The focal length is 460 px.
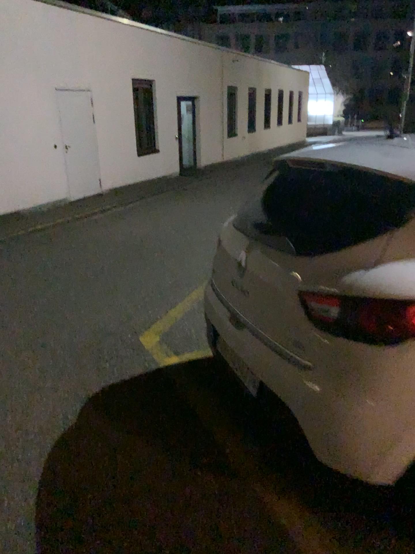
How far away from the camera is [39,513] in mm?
1899

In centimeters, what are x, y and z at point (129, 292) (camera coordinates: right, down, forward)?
(-75, 21, 451)

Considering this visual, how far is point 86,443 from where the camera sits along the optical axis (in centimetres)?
232

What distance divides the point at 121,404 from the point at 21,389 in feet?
2.26

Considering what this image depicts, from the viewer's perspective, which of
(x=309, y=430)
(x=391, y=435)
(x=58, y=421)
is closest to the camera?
(x=391, y=435)

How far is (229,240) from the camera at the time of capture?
7.32 feet

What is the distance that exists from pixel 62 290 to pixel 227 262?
2887 mm

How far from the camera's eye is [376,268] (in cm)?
147

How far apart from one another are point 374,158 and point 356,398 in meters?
0.98

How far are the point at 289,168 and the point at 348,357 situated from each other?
1107 mm

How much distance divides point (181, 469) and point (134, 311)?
80.4 inches

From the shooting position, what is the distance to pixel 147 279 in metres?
4.86

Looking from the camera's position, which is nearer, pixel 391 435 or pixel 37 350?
pixel 391 435

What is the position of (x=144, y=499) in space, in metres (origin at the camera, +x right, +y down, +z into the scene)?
(-0.26, 0.97, 1.95)

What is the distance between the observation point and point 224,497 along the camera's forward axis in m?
1.93

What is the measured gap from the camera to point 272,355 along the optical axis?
5.73 feet

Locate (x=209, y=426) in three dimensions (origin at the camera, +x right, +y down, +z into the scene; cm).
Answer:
(2, 82, 242)

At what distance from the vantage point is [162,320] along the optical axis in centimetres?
378

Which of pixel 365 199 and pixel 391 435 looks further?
pixel 365 199

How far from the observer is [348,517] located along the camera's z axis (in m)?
1.80

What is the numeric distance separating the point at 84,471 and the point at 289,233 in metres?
1.43

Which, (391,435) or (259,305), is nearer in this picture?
(391,435)

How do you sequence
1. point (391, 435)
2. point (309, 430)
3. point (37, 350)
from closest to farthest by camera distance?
point (391, 435) → point (309, 430) → point (37, 350)
